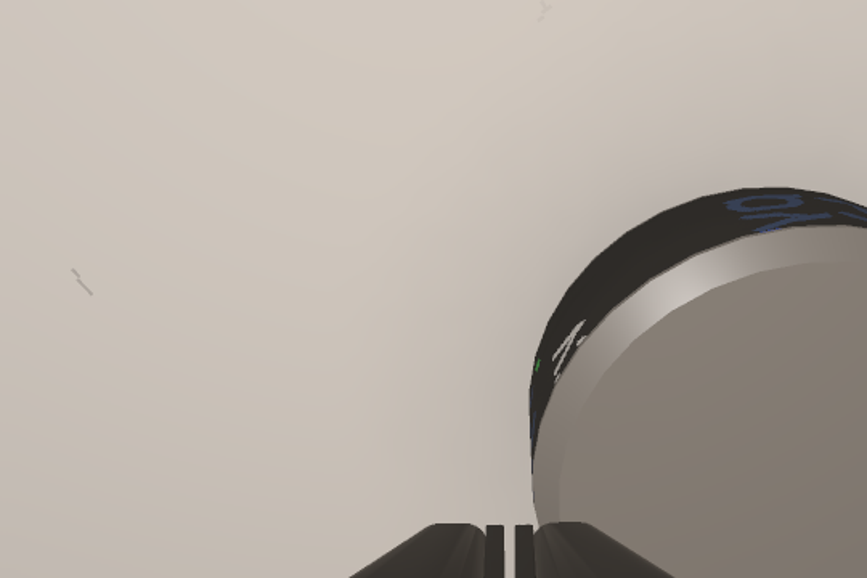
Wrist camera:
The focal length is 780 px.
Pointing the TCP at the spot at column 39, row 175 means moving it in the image up.
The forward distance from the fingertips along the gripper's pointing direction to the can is 4 cm.
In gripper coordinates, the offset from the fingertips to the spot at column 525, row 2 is 0 cm right, 5 cm up and 7 cm forward.
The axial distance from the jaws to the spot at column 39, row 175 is 7 cm.
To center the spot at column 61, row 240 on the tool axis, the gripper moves 8 cm left and 1 cm up.
